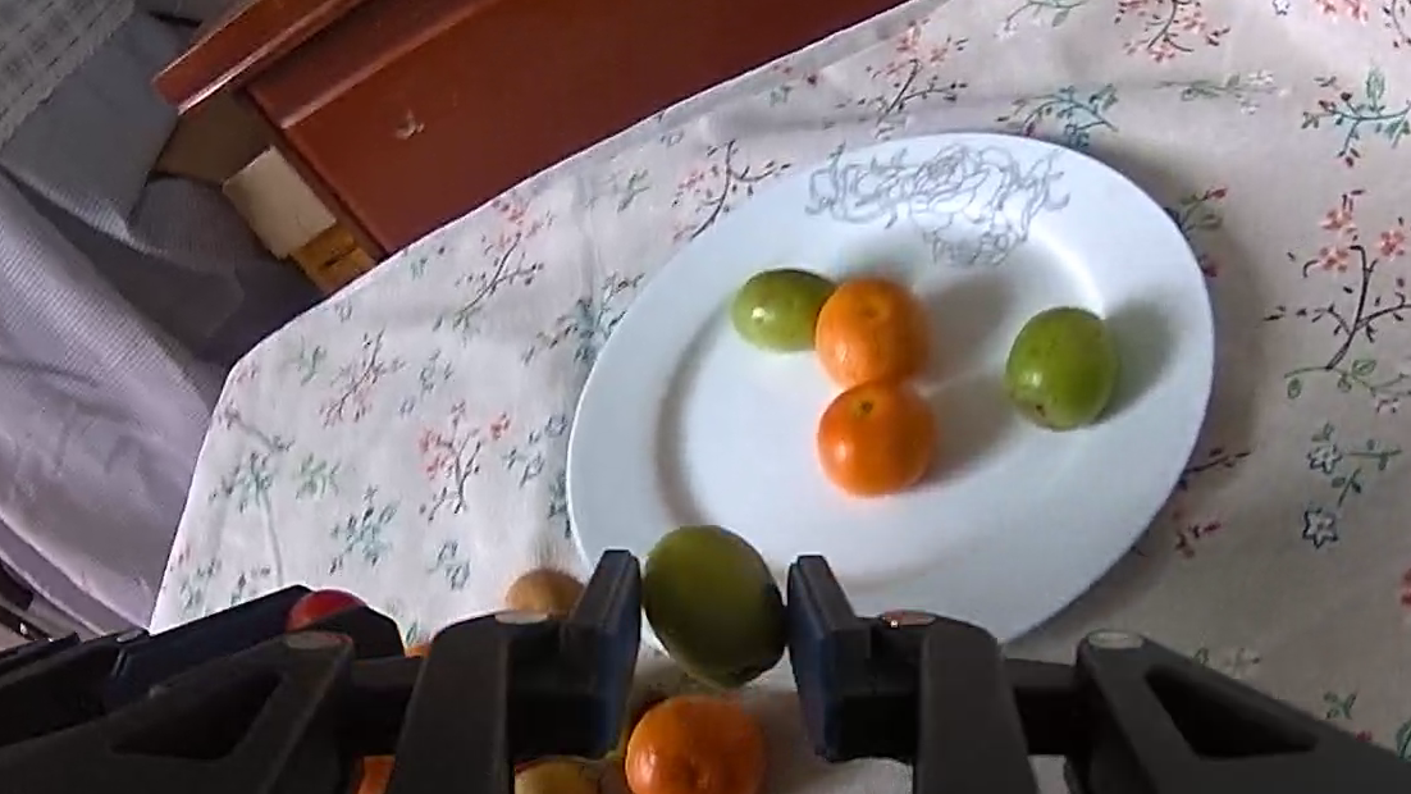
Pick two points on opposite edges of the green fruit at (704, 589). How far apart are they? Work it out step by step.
True size ≈ 2.5 cm
Opposite edges: (675, 530), (749, 679)
Size in pixels = √((749 - 675)² + (679 - 530)²) = 166 px
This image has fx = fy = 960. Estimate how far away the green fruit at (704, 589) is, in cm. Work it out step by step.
Depth = focal length × true size / size in pixels = 960 × 2.5 / 166 = 14.5 cm
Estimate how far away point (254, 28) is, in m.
0.37
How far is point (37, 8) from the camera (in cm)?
51.7
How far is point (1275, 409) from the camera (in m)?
0.21
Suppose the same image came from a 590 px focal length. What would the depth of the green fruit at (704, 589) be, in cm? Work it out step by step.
Depth = focal length × true size / size in pixels = 590 × 2.5 / 166 = 8.9 cm
